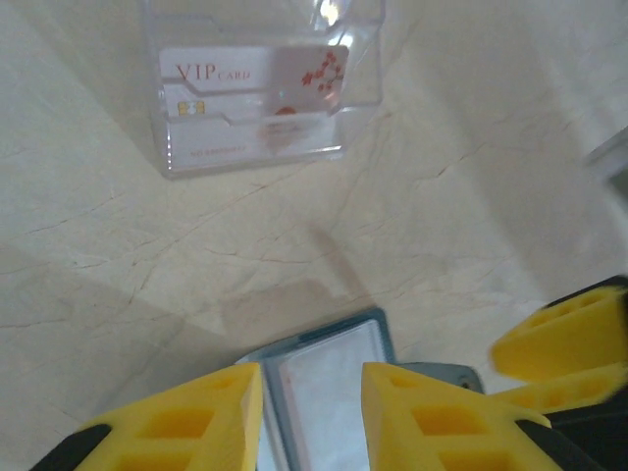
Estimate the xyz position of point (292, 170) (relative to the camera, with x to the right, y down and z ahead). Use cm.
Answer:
(-0.9, -3.8, 21.9)

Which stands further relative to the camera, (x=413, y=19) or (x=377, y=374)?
(x=413, y=19)

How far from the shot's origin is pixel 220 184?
0.665 ft

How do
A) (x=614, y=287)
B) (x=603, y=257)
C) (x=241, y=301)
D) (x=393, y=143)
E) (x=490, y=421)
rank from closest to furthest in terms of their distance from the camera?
(x=490, y=421) < (x=614, y=287) < (x=241, y=301) < (x=393, y=143) < (x=603, y=257)

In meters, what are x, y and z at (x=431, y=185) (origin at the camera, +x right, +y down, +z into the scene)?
(0.082, -0.034, 0.257)

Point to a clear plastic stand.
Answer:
(255, 98)

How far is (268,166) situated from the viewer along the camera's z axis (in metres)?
0.21

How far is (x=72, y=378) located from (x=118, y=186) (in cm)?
9.2

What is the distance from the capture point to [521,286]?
0.29m

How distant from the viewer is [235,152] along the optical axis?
20.5 cm

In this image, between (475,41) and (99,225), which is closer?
(99,225)

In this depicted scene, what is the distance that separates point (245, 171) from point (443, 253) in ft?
0.47

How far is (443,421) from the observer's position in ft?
0.23

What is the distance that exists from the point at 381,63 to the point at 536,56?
5.76 inches

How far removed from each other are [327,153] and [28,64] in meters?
0.15

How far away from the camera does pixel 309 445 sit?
0.21m

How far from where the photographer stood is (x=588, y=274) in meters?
0.33

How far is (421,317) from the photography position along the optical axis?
255 millimetres
